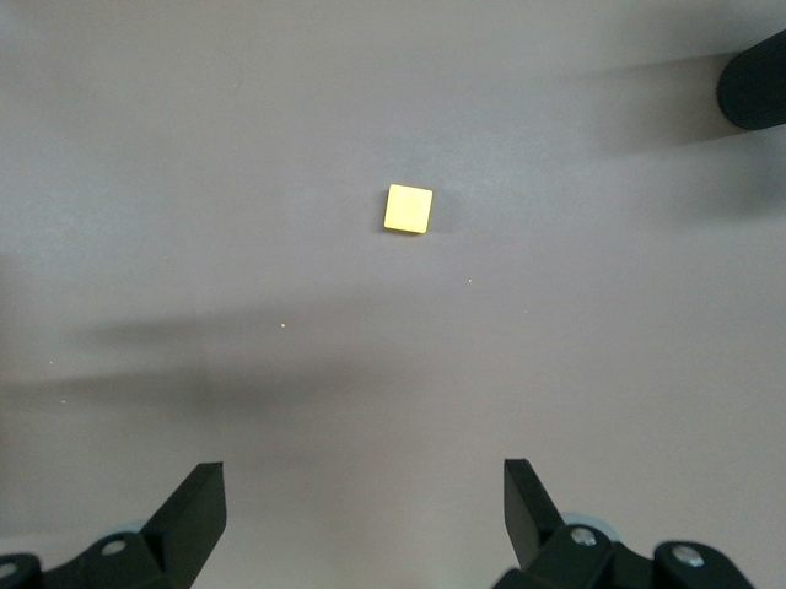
tool tip to the yellow block @ (408, 211), in tool frame
In cm, please. A rough figure will do. Tell me briefly. It's 3 cm right, 11 cm up and 39 cm forward.
